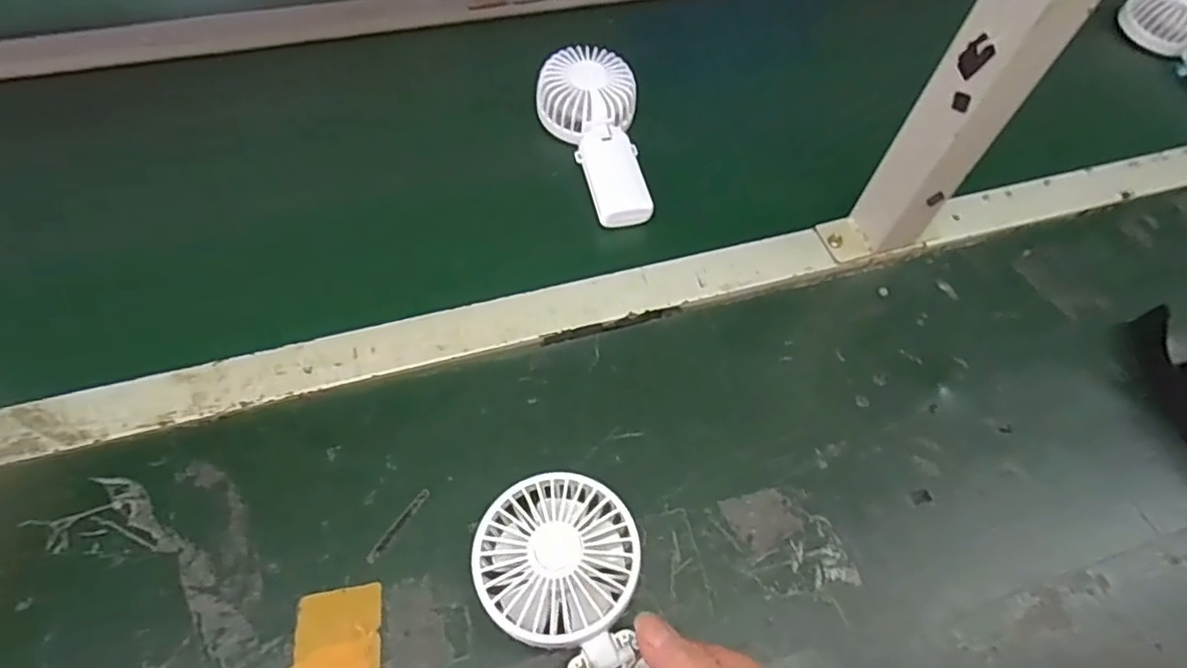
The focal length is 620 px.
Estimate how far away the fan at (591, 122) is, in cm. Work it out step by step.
Edge pixels: (579, 45), (604, 228)
Physical size ~ 15.9 cm
Size in pixels = sqrt((604 - 579)**2 + (228 - 45)**2) = 185 px
Depth = focal length * physical size / size in pixels = 620 * 15.9 / 185 = 53.3 cm
